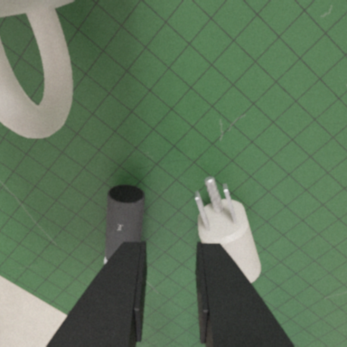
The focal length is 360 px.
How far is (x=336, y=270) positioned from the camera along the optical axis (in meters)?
0.205

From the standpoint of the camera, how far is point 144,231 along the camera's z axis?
19.5cm

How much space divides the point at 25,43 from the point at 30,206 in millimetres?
83

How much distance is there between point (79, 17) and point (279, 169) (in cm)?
11.3

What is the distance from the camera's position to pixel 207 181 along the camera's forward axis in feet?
0.542

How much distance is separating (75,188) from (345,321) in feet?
0.592

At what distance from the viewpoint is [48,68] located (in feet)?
0.419

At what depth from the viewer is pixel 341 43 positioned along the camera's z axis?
0.149m

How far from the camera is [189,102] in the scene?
6.36 inches

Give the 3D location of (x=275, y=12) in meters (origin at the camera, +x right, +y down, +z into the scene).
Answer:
(0.040, -0.064, 0.144)

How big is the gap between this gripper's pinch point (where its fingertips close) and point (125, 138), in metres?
0.060

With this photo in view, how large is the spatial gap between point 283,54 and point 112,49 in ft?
0.235

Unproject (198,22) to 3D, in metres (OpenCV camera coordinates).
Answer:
(0.010, -0.061, 0.146)

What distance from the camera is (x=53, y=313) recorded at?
1442 millimetres

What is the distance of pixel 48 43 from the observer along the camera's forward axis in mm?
127

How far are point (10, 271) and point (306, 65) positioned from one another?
7.62 inches

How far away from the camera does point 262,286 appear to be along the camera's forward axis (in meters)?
0.212

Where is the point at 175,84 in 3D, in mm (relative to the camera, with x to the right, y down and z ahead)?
(1, -39, 158)

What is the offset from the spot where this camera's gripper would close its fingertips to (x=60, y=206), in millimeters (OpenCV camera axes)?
(-59, -17, 40)
